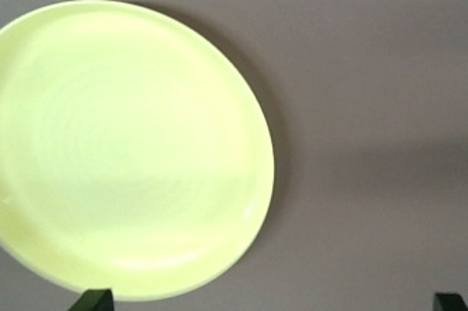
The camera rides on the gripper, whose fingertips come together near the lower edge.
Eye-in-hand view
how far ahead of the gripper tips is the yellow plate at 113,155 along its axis 6.1 inches.
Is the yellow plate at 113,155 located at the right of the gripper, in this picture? No.
